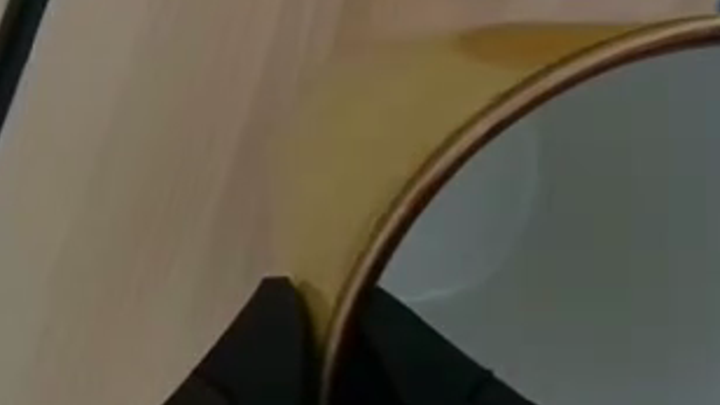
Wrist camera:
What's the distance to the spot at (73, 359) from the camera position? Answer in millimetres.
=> About 229 mm.
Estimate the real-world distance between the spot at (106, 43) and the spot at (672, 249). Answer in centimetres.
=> About 16.8 cm.
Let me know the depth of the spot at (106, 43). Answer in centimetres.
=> About 22.7 cm.
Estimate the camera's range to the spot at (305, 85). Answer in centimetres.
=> About 23.8 cm.
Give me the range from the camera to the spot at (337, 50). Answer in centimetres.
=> About 23.9 cm.
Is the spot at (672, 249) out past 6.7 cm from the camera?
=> Yep.
